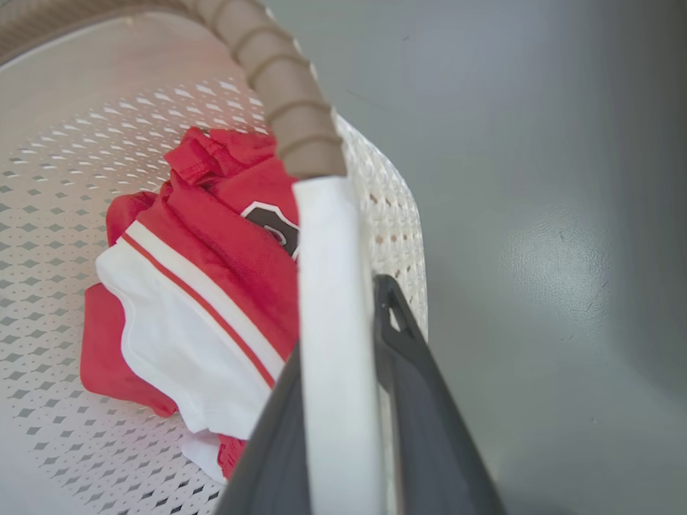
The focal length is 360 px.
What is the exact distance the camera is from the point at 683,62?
27.2 cm

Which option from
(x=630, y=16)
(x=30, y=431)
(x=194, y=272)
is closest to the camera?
(x=194, y=272)

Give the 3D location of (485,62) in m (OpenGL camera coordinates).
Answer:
(0.136, 0.186, -0.335)

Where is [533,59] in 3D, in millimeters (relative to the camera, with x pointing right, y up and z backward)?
(174, 181, -318)

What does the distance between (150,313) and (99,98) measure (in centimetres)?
11.8

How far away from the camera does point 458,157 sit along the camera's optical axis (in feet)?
1.118

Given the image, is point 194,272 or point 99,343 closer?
point 194,272

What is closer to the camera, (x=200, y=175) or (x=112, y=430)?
(x=200, y=175)

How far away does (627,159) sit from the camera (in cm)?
28.9

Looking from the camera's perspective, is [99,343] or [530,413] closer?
[99,343]

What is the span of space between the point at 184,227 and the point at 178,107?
0.068 meters

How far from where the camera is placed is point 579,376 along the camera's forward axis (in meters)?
0.298

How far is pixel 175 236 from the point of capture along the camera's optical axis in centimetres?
18.7

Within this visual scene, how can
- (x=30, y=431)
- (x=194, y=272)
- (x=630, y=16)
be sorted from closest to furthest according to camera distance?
(x=194, y=272)
(x=30, y=431)
(x=630, y=16)

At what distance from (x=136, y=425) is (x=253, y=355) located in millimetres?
151

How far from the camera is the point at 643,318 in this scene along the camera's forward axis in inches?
11.10

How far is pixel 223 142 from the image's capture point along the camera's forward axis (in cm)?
20.5

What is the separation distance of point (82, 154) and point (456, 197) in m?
0.299

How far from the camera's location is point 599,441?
0.290 meters

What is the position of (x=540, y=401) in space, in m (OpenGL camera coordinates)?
(0.173, -0.126, -0.308)

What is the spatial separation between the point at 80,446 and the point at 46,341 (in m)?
0.075

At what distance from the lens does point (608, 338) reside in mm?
291

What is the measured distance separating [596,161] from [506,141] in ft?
0.247
